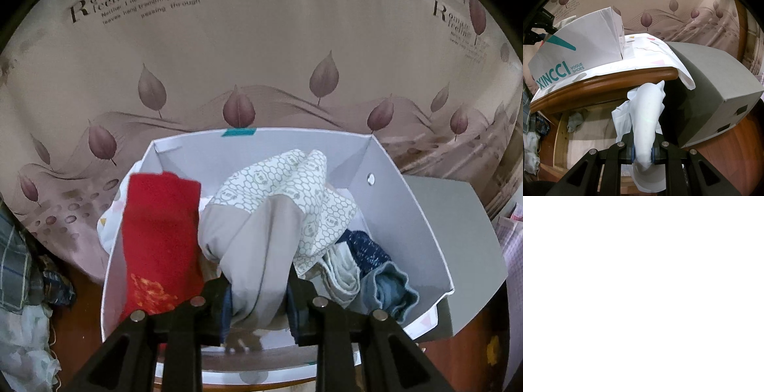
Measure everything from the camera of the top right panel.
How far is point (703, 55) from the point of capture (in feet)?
0.847

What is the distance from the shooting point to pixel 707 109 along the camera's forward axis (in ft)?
0.593

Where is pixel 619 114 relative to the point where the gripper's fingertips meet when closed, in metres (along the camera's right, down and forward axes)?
(-0.036, -0.019, 0.005)

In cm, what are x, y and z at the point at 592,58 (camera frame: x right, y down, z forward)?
(-9.8, -8.4, 14.7)

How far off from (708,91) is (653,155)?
0.181m

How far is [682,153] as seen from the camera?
6.7 cm

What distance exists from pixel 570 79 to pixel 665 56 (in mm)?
198

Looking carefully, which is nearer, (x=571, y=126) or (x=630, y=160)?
(x=630, y=160)

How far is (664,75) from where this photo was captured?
0.478ft

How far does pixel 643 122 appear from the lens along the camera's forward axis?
93mm

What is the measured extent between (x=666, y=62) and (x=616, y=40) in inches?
3.85

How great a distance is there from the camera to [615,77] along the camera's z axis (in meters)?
0.139

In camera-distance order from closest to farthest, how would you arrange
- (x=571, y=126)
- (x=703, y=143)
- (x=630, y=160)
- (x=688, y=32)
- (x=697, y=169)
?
(x=697, y=169)
(x=630, y=160)
(x=571, y=126)
(x=688, y=32)
(x=703, y=143)

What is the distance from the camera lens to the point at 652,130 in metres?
0.091

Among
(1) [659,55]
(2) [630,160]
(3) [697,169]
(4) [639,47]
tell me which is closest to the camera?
(3) [697,169]

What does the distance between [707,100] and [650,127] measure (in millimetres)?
168

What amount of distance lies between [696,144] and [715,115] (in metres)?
0.413

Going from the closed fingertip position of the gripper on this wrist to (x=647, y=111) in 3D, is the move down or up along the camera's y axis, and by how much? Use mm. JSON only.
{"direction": "up", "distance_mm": 27}

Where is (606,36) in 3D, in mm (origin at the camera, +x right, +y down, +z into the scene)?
(-63, -115, 123)

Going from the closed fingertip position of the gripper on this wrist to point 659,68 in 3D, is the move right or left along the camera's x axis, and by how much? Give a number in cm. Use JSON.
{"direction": "right", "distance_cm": 2.6}

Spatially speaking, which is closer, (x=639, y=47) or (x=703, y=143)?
(x=639, y=47)

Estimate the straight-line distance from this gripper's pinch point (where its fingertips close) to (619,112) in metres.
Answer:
0.042

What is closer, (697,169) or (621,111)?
(697,169)

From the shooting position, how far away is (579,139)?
0.287m

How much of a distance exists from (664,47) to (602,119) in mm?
351

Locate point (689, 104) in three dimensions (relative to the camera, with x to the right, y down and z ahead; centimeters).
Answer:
(14.9, 0.7, 27.2)

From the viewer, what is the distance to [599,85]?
14.1 centimetres
